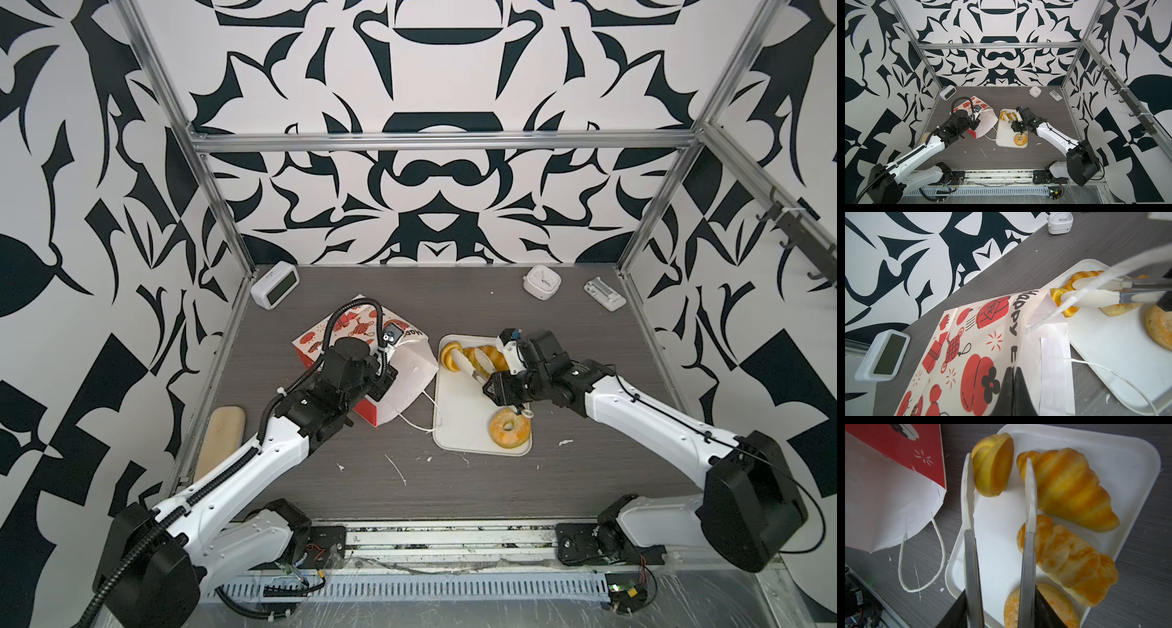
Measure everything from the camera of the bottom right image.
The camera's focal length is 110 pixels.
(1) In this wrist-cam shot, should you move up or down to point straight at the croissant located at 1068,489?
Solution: up
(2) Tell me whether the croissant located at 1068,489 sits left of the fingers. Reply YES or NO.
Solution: NO
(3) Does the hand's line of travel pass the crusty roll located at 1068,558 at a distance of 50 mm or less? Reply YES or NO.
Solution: NO
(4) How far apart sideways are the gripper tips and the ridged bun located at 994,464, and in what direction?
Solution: 7 mm to the left
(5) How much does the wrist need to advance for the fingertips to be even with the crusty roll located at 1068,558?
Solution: approx. 35 mm
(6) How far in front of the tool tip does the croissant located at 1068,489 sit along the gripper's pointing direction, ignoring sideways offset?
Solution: approx. 68 mm
